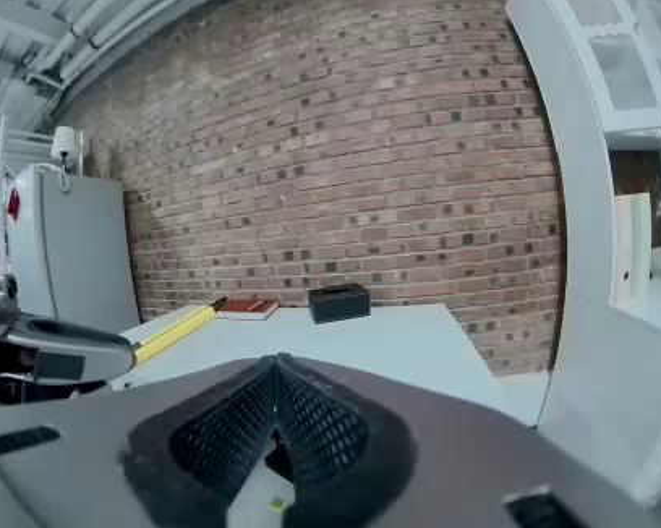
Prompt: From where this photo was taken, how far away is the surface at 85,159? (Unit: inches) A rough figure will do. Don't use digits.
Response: forty-six inches

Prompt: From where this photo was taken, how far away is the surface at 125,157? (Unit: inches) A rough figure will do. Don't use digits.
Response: forty-three inches

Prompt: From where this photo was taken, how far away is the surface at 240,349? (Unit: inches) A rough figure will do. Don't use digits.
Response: twenty-seven inches

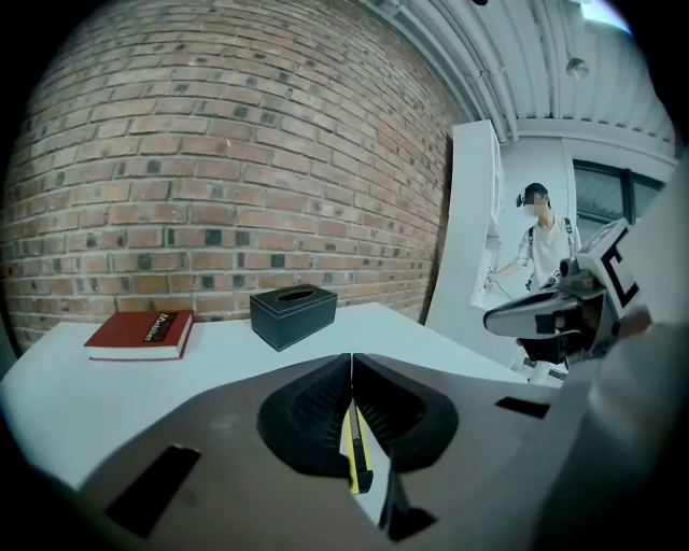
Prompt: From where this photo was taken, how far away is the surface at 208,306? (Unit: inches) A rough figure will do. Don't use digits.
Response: fourteen inches

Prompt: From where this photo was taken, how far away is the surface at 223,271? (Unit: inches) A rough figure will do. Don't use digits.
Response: fourteen inches

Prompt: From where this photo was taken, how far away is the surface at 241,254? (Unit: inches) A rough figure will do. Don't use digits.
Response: fifteen inches

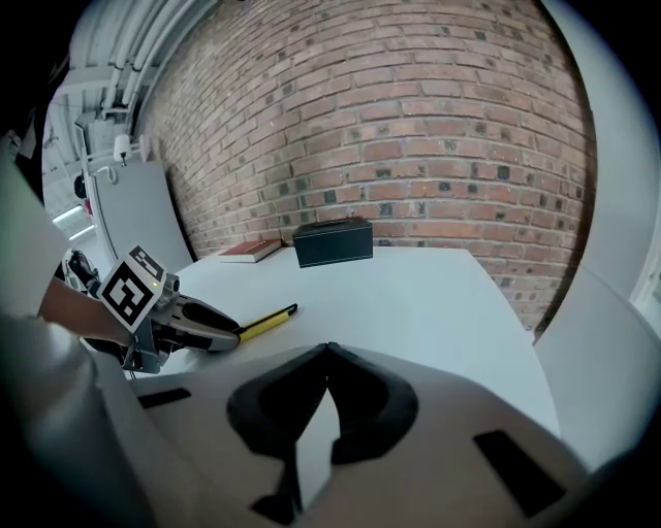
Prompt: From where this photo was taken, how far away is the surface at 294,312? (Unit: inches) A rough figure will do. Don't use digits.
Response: ten inches

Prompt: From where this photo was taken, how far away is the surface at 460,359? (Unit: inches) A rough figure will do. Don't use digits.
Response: five inches

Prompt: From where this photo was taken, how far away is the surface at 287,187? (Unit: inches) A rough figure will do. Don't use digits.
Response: twenty inches

